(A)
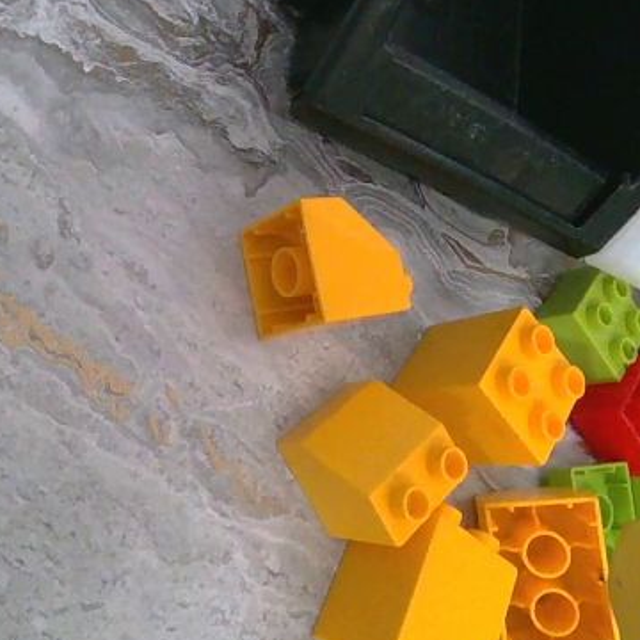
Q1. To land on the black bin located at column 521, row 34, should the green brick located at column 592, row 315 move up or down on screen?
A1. up

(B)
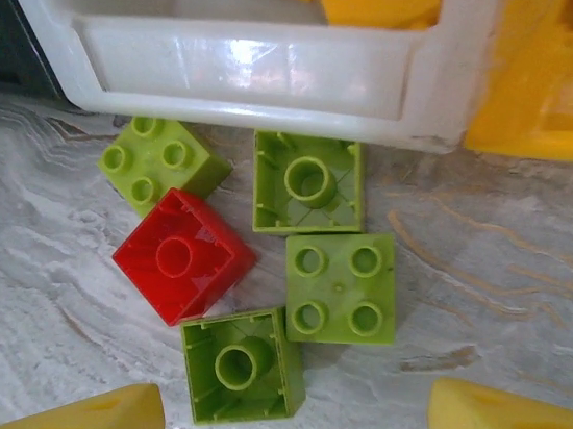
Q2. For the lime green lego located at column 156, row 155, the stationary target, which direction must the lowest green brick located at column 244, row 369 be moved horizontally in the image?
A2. left

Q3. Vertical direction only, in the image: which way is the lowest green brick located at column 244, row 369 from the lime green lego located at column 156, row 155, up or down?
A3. down

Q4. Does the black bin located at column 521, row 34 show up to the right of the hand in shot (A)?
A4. yes

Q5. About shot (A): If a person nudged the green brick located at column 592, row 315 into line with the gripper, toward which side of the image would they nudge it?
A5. left

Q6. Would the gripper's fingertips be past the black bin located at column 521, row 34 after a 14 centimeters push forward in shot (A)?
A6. no

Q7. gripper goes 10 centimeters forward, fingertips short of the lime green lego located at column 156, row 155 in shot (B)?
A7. no

